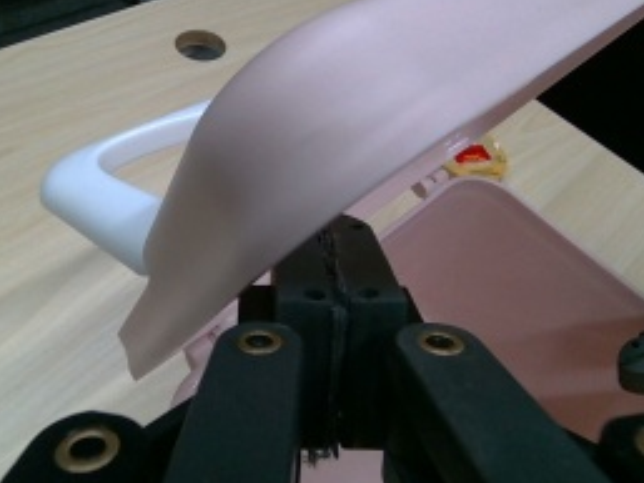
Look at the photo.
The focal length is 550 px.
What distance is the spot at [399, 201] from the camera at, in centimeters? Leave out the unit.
45.6

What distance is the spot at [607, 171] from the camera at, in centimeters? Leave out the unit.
54.3

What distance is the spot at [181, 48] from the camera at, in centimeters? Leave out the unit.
51.0

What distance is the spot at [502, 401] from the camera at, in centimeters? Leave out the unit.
6.4

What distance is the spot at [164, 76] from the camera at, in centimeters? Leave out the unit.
47.6

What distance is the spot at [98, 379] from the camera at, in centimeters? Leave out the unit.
31.1

